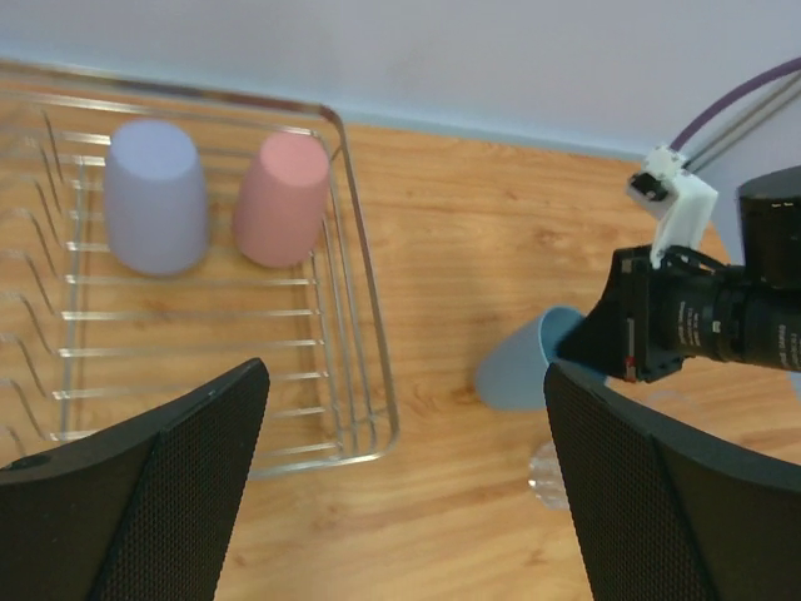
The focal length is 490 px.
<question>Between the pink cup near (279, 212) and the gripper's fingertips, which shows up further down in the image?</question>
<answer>the gripper's fingertips</answer>
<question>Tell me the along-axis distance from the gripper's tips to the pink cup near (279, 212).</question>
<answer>215 mm</answer>
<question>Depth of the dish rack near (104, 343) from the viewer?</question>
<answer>383 mm</answer>
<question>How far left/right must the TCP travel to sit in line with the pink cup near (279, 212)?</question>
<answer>left: 99 mm</answer>
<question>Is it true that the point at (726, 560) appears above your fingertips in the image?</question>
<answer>no</answer>
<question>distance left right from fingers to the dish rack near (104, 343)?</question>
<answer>left: 241 mm</answer>
